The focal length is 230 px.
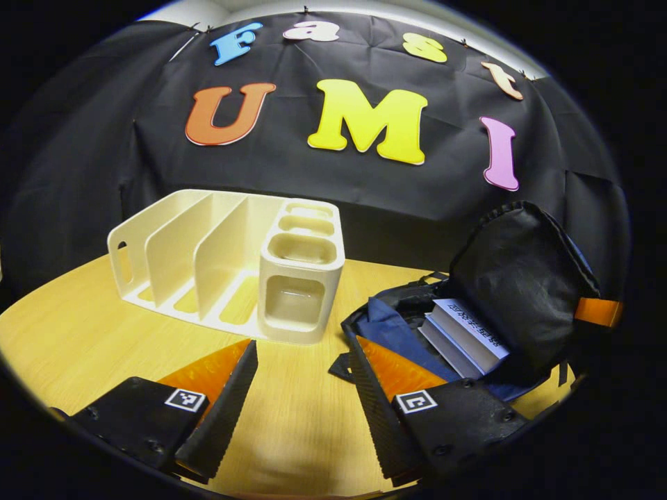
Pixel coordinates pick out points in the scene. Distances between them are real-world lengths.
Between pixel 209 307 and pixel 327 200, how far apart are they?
43.4 cm

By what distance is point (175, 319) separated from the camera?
23.8cm

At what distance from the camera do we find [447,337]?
0.868 ft

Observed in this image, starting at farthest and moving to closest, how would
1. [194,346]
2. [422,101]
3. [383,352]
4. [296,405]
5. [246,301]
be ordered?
[422,101], [246,301], [194,346], [296,405], [383,352]

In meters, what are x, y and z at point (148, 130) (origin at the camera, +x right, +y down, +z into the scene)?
(-0.650, -0.505, 0.457)

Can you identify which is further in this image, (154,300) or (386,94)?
(386,94)

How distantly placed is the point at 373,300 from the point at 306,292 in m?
0.116

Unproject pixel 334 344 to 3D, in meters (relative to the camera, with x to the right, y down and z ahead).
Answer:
(0.004, 0.147, 0.278)

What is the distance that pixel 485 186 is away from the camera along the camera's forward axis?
0.541m

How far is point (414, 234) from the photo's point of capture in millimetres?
619

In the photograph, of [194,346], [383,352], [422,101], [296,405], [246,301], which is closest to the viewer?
[383,352]

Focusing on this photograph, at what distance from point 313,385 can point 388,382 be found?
157mm

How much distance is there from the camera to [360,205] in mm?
587

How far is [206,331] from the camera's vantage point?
0.239 meters

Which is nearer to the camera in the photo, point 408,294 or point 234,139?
point 408,294

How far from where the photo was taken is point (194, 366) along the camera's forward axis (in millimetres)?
84

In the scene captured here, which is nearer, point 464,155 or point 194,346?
point 194,346

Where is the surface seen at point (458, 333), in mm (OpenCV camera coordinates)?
(180, 131, 254)

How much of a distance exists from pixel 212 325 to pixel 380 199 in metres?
0.529

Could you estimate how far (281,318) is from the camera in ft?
0.842

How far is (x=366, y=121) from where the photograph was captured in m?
0.536

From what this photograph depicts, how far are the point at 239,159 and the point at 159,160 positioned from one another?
1.038 feet

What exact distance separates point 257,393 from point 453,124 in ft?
2.803
